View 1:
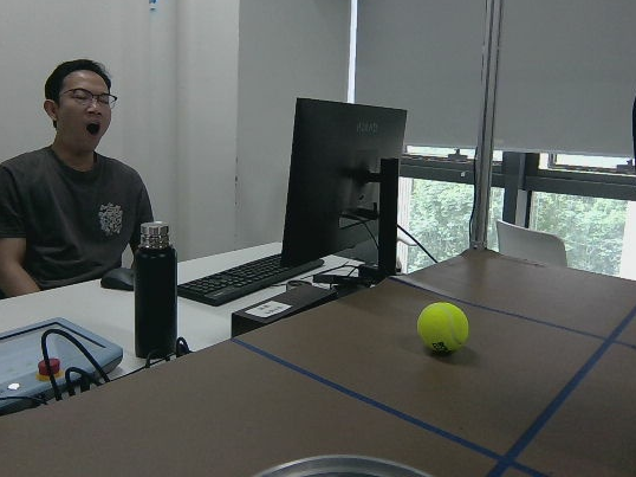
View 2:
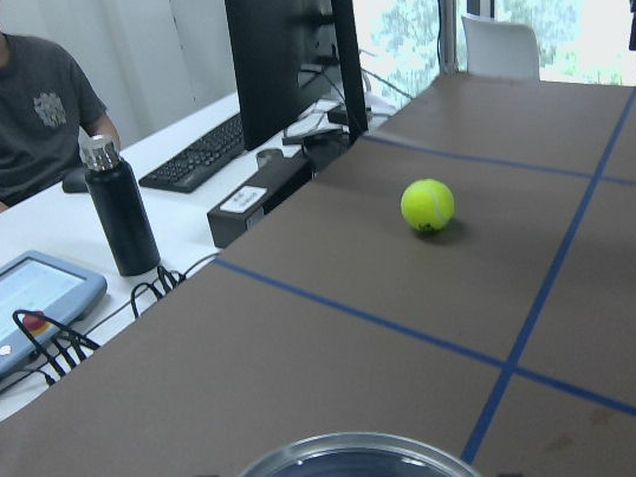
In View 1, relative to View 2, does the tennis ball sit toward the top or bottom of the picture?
bottom

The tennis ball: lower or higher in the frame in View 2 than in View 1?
higher

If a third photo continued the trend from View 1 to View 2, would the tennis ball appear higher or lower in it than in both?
higher

